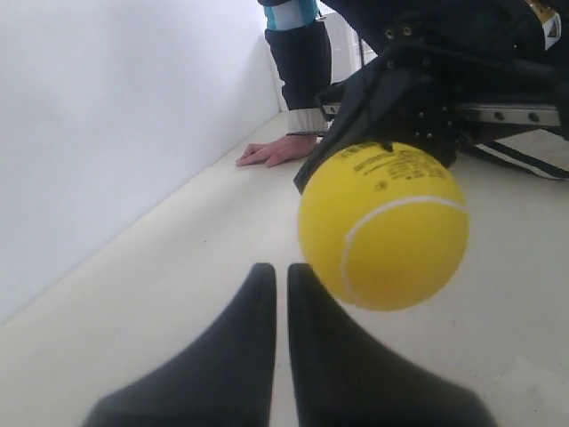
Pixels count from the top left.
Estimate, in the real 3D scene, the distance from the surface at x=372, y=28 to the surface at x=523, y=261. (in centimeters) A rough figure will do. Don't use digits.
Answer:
forty-two centimetres
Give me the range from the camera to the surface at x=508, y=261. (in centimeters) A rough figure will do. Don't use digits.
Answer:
forty-four centimetres
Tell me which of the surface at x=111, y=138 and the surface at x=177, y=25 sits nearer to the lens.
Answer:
the surface at x=111, y=138
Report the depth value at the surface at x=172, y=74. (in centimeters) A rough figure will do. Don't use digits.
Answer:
seventy-eight centimetres
